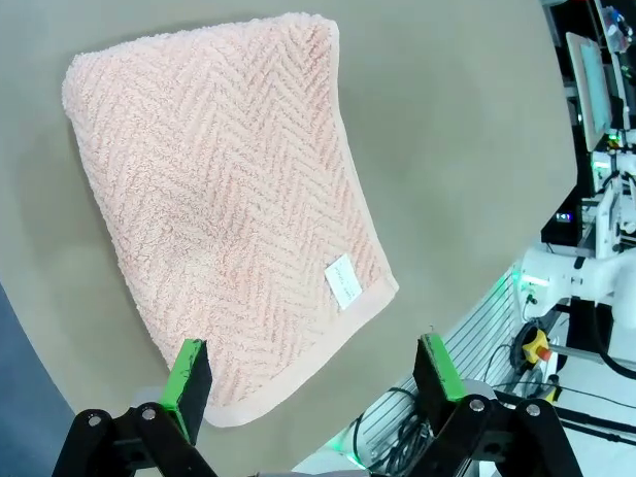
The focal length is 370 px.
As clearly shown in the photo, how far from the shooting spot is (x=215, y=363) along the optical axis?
0.853 ft

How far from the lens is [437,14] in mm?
438

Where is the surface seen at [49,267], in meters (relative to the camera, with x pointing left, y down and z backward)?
(0.178, 0.019, -0.204)

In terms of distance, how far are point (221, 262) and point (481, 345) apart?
2.618ft

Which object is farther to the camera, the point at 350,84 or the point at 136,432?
the point at 350,84

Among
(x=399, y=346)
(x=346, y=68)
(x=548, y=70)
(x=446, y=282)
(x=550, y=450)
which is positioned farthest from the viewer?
(x=548, y=70)

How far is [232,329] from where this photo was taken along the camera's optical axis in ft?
0.877

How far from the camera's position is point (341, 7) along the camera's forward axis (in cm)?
33.5

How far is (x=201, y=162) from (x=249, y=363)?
15.4 cm

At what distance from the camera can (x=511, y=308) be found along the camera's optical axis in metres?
0.931

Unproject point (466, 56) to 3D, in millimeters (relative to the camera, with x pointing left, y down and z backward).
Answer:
(-223, -273, -485)

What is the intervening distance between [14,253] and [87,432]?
0.577 feet

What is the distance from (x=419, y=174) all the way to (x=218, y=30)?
0.275 m

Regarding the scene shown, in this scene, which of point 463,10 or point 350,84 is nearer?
point 350,84

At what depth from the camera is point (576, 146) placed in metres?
1.560

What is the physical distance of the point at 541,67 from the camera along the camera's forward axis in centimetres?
70.4

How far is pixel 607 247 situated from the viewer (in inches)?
69.50

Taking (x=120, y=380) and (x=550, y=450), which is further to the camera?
(x=120, y=380)

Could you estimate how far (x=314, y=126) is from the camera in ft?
0.987

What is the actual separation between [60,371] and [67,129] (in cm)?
16.8

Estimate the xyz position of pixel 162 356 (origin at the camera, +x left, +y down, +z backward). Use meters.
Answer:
(0.118, 0.090, -0.257)

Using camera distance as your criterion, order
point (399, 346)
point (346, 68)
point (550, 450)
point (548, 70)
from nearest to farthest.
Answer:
point (550, 450)
point (346, 68)
point (399, 346)
point (548, 70)

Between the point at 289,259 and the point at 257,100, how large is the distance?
0.412ft
